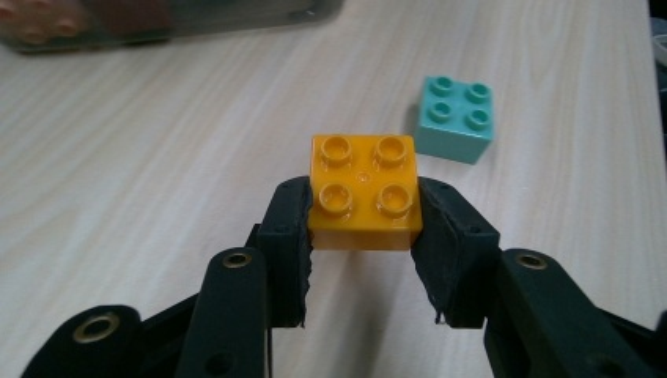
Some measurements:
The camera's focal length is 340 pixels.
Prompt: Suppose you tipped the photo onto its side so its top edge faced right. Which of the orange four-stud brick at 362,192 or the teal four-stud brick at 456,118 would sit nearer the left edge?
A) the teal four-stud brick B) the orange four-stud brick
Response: B) the orange four-stud brick

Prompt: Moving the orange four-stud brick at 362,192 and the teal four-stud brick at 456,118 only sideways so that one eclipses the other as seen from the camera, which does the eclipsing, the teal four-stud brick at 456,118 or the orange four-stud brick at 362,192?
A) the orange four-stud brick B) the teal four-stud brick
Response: A) the orange four-stud brick

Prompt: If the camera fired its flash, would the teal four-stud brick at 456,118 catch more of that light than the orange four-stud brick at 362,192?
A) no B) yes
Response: A) no

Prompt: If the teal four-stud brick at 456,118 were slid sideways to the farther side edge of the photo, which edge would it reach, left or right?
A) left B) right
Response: A) left

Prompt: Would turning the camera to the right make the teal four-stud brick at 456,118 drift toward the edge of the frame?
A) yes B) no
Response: B) no

